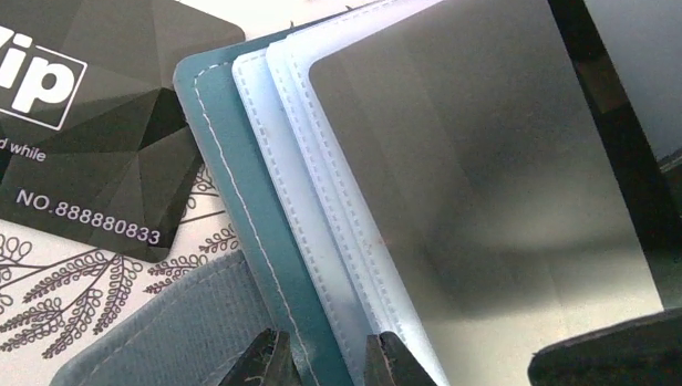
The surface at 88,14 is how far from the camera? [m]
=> 0.095m
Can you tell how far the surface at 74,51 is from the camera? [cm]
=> 9.3cm
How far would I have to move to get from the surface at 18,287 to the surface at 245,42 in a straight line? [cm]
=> 6.5cm
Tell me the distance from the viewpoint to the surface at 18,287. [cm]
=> 8.6cm
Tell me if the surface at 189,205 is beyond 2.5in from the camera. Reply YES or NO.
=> YES
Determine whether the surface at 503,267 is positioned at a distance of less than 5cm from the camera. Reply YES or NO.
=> NO
